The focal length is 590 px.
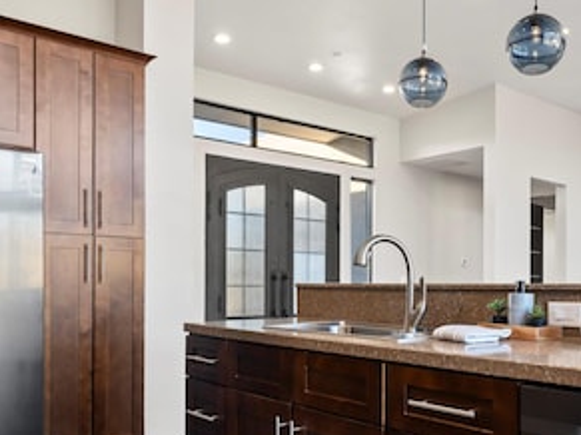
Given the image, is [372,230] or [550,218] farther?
[550,218]

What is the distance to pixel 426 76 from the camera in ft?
10.2

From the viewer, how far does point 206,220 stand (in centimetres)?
646

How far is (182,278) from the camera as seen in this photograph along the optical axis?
395 centimetres

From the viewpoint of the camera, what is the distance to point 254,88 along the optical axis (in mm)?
7058

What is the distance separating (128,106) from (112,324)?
1317 millimetres

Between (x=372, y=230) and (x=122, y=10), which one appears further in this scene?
(x=372, y=230)

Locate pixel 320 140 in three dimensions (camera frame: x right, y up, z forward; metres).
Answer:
(0.42, 0.93, 7.55)

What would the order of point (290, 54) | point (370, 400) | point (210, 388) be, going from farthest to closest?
point (290, 54), point (210, 388), point (370, 400)

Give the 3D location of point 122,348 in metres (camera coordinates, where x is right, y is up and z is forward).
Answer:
(-0.97, -0.80, 3.64)

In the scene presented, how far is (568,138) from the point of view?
24.9ft

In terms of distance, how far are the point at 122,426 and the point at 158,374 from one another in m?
0.37

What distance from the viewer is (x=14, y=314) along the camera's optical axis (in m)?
3.10

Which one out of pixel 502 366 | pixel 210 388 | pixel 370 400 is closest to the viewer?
pixel 502 366

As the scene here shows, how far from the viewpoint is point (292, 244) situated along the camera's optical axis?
277 inches

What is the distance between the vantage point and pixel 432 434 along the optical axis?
4.77ft

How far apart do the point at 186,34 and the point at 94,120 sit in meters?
0.91

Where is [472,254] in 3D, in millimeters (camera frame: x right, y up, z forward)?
(2751, -558, 8549)

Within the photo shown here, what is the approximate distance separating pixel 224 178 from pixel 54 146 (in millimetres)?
3114

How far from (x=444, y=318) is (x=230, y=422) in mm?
951

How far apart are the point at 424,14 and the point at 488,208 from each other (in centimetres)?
239

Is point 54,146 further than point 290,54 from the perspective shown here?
No

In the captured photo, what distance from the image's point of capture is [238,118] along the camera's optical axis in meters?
6.95
